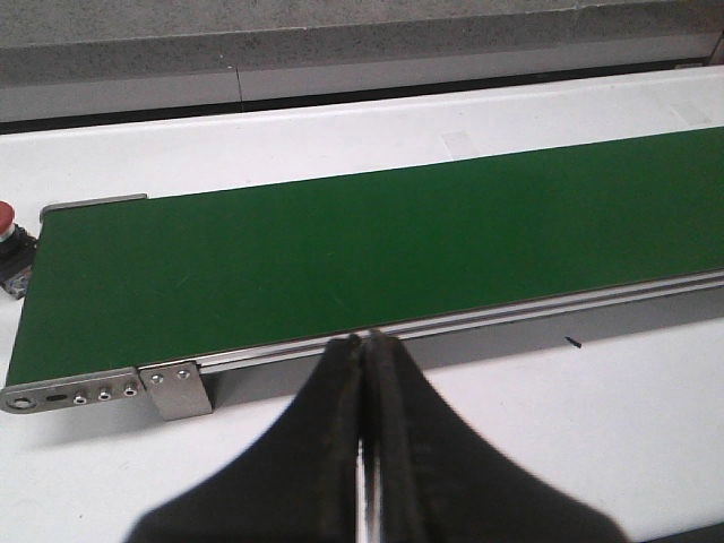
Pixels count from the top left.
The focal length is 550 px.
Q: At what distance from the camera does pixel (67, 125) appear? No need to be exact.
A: 603 mm
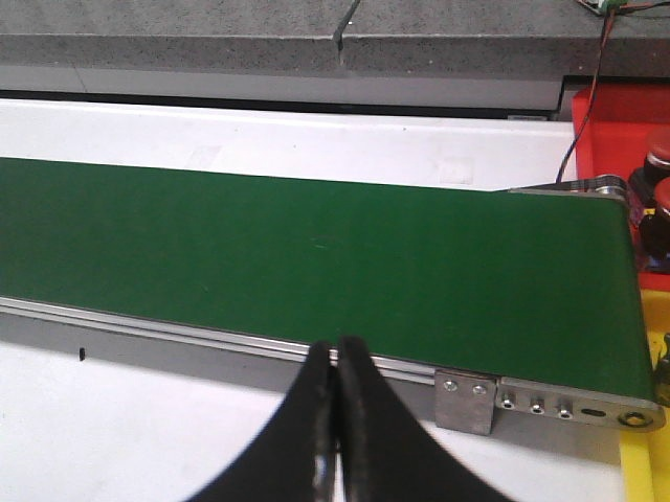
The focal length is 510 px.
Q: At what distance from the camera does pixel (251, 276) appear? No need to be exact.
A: 353 mm
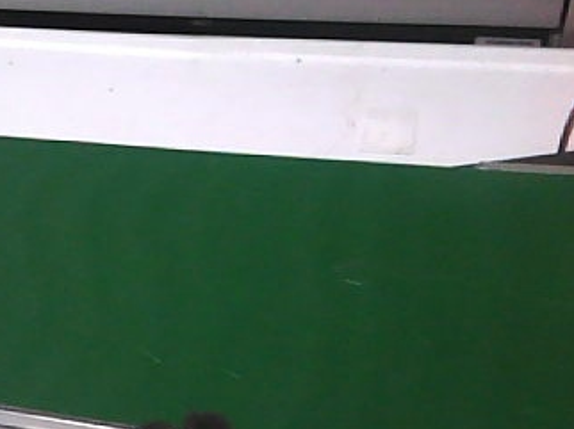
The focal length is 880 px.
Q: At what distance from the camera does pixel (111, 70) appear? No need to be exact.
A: 576 mm
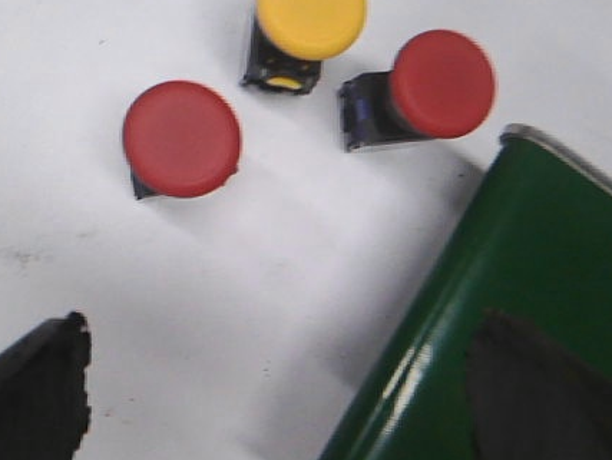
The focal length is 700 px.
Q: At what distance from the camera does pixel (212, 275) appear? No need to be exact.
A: 298 mm
